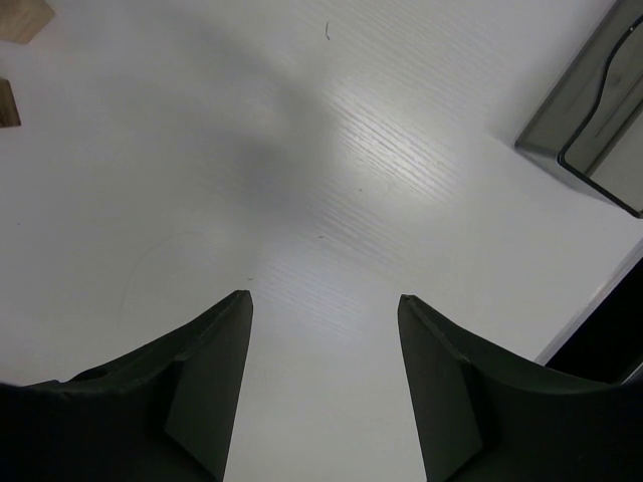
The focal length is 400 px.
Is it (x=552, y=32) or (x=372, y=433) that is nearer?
(x=552, y=32)

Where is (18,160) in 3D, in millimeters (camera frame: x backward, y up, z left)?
(-277, 61, 220)

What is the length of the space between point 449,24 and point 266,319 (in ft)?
0.861

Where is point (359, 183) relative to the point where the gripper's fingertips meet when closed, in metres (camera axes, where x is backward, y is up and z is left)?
(-0.152, 0.069, -0.026)

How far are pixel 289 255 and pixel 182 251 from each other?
8.4cm

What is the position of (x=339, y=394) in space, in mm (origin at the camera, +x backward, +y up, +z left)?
(-371, -139, -10)

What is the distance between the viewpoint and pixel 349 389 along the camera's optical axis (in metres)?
0.369

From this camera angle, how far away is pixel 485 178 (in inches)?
12.06

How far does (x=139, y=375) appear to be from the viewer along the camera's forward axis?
0.074 m

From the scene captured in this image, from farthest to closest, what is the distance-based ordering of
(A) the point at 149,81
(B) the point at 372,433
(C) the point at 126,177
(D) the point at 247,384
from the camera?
1. (B) the point at 372,433
2. (D) the point at 247,384
3. (C) the point at 126,177
4. (A) the point at 149,81

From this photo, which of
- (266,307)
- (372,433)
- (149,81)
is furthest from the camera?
(372,433)

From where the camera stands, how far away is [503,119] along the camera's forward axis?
0.957ft

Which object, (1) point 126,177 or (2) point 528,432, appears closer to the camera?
(2) point 528,432

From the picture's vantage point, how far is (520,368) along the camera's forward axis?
7.9 cm

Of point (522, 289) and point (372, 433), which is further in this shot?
point (372, 433)

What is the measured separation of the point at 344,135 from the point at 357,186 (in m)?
0.039

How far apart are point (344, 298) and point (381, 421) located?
14.3 cm

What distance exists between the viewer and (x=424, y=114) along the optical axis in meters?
0.286

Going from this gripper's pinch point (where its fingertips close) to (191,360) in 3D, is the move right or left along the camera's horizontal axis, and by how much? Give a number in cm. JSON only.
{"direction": "left", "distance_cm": 2.7}

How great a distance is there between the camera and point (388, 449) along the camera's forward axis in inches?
15.77

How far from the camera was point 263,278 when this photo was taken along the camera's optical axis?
323mm

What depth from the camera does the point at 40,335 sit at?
1.074ft

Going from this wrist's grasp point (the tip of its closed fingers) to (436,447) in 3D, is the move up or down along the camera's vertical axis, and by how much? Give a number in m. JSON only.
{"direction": "down", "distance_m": 0.029}

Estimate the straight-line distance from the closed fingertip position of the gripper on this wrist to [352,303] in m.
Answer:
0.192

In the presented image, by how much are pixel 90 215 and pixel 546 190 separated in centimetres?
35.4

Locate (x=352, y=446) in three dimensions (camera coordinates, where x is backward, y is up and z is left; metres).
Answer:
(-0.396, -0.202, -0.023)
